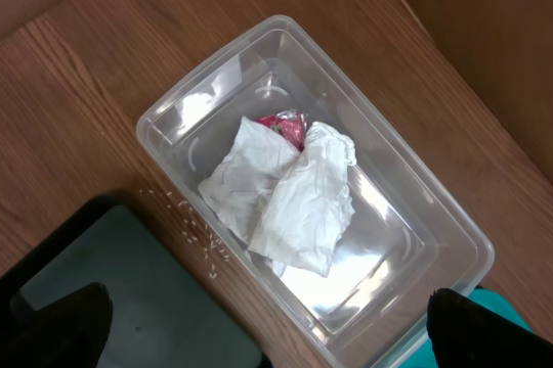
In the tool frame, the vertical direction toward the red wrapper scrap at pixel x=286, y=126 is down.
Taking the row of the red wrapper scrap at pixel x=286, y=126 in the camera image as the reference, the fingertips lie below it.
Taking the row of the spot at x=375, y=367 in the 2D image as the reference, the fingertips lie above it.
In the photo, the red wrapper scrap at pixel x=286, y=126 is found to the right of the gripper.
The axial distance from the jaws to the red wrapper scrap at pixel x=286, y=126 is 30.7 cm.
